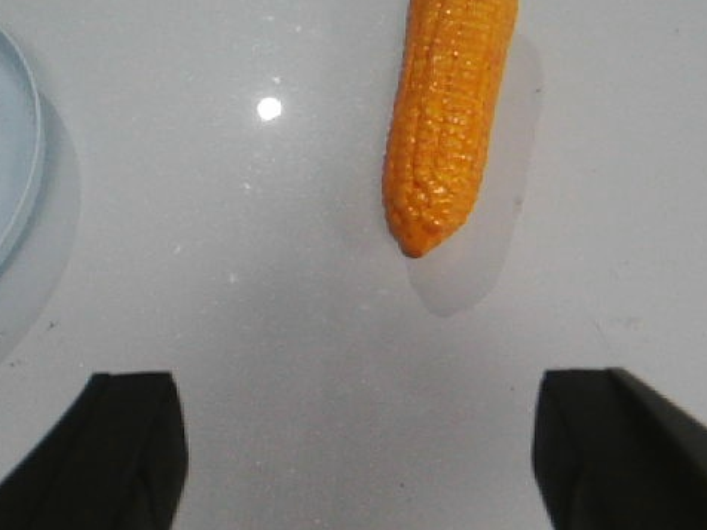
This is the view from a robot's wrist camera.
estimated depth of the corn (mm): 274
